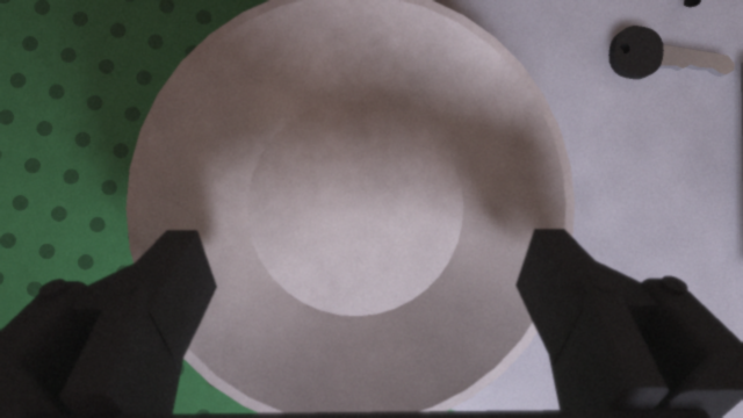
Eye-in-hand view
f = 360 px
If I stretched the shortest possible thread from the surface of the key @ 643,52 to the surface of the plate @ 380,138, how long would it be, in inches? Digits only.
1.8

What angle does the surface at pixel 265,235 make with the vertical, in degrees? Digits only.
90

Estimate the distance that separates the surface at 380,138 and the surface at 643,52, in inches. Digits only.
4.2

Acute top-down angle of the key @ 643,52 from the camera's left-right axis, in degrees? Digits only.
8

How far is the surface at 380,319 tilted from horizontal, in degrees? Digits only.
29

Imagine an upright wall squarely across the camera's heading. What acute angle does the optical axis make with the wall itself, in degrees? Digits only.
3

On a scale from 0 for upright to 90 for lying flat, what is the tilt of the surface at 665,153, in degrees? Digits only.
90

